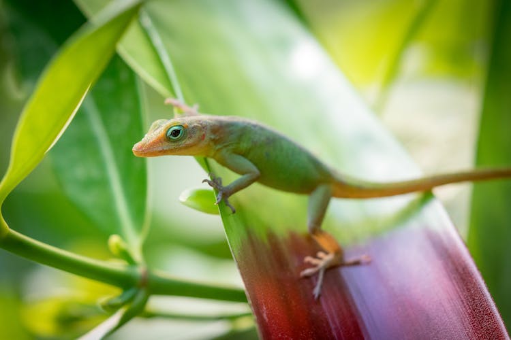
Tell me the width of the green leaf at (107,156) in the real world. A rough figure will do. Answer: Close to 26 millimeters.
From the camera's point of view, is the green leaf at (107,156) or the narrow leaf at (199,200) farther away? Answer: Probably the green leaf.
